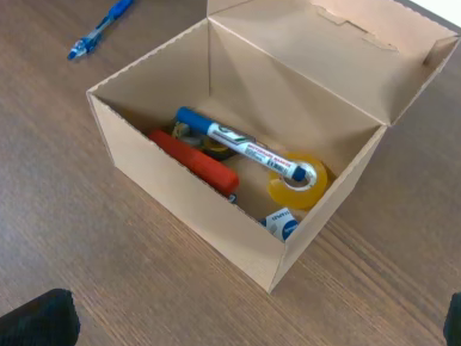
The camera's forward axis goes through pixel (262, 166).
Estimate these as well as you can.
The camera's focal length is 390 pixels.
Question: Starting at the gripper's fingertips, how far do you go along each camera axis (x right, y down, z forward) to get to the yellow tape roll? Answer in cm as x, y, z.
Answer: [3.1, -0.7, 26.4]

